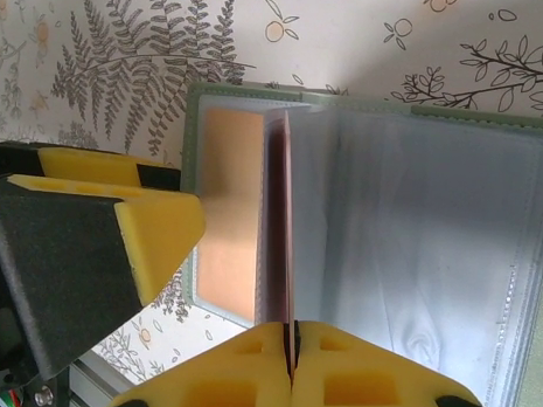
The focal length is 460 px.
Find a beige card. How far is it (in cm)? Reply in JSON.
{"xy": [229, 207], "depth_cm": 19.0}
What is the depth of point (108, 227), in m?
0.13
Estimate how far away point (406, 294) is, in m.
0.16
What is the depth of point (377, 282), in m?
0.16
